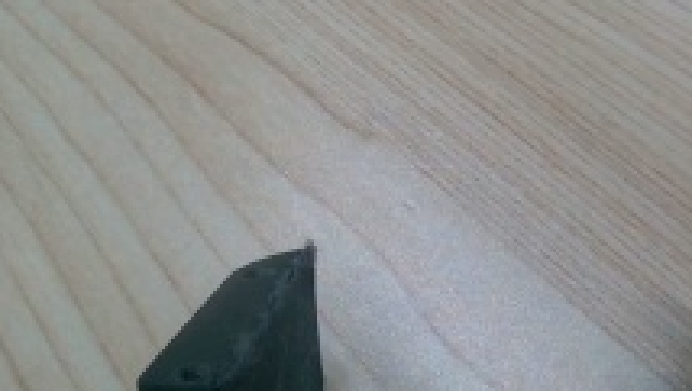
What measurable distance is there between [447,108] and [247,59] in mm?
43

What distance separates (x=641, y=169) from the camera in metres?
0.12

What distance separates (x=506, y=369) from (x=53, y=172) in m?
0.09

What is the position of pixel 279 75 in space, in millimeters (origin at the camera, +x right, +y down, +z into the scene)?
(-12, -23, 147)

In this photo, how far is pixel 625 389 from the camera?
98mm

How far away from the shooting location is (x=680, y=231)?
112 millimetres

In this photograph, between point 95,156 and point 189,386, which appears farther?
point 95,156

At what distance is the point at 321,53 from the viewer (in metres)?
0.15

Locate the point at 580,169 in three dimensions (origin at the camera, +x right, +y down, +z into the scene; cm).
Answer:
(4.2, -0.5, 12.3)

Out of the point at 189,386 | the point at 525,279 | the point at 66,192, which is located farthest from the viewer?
the point at 66,192

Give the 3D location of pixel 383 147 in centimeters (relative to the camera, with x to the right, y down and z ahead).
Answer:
(0.7, -0.9, 13.3)

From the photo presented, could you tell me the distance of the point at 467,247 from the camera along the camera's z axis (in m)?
0.12

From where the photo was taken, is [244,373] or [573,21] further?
[573,21]

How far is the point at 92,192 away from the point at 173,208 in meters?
0.02

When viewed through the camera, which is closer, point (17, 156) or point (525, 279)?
point (525, 279)

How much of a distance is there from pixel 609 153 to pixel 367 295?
0.169ft

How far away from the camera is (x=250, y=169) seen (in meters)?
0.13

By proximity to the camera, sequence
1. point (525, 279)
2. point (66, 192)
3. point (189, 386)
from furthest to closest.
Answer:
point (66, 192), point (525, 279), point (189, 386)

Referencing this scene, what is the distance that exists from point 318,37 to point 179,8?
0.03 m

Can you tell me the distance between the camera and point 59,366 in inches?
4.58

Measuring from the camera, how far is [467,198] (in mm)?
123

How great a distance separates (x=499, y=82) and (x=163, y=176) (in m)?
0.07

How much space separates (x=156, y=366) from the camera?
6.7 cm
